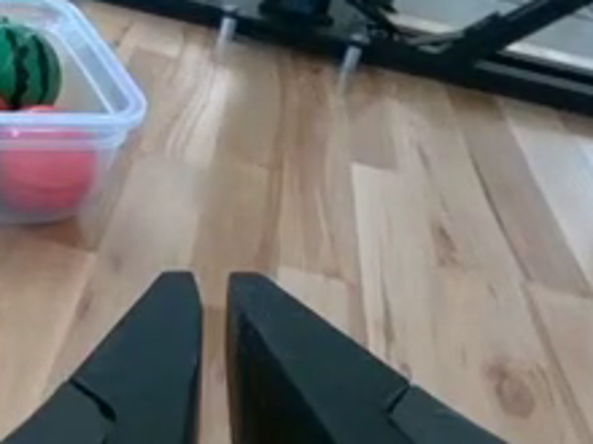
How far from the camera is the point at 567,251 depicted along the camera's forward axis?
548mm

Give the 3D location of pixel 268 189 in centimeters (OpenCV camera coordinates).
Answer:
(-1.8, -1.9, 51.2)

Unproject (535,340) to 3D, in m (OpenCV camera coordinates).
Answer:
(0.113, 0.057, 0.457)

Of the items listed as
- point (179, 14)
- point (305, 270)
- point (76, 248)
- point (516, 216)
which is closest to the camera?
point (76, 248)

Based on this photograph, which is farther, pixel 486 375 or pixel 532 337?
pixel 532 337

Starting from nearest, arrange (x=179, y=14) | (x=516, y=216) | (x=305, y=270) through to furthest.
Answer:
(x=305, y=270) → (x=516, y=216) → (x=179, y=14)

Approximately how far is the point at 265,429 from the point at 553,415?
34.6 cm

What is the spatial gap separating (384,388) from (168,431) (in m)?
0.020

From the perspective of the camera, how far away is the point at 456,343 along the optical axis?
0.434m

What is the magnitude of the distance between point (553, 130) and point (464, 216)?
213 millimetres

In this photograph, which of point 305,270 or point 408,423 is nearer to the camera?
point 408,423

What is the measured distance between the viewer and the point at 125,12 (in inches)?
28.09

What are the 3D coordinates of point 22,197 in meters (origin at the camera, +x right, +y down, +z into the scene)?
(-0.129, -0.011, 0.396)

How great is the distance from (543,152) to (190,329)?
623 mm

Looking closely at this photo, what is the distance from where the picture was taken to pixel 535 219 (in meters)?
0.577

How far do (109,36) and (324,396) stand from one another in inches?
24.32

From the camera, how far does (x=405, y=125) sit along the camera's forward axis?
0.656m

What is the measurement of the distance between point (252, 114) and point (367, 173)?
3.60 inches

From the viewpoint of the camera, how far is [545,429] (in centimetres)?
39.8

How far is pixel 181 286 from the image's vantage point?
0.101 meters

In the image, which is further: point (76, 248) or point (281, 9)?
point (281, 9)

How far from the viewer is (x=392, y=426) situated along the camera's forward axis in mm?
70

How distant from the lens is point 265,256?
1.479 ft
